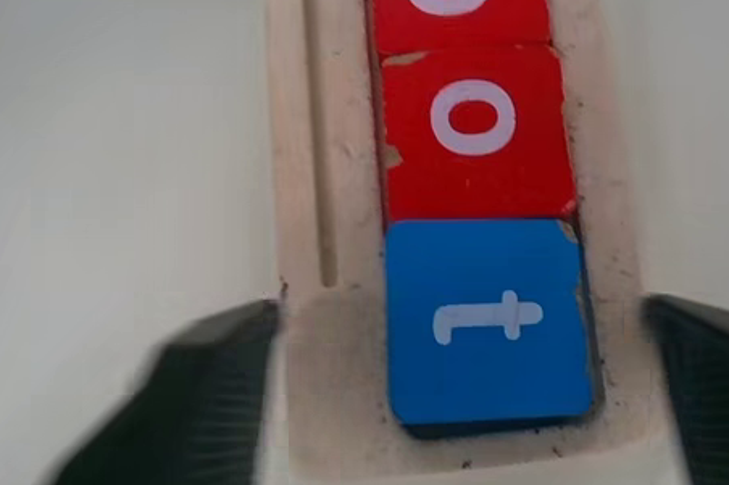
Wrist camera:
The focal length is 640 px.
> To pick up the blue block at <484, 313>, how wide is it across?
2.9 centimeters
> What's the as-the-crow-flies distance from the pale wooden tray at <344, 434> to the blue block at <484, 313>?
2.8 centimeters
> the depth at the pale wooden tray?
9.6 centimeters
